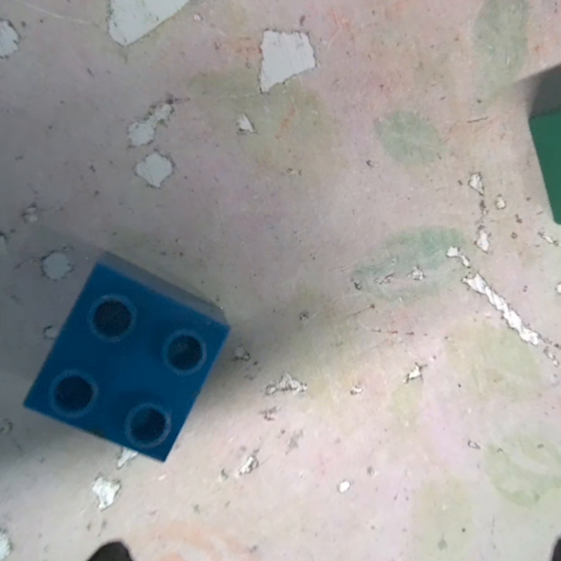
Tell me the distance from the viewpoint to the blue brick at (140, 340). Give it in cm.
11.8 cm
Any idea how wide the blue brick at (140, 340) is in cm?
3.1 cm
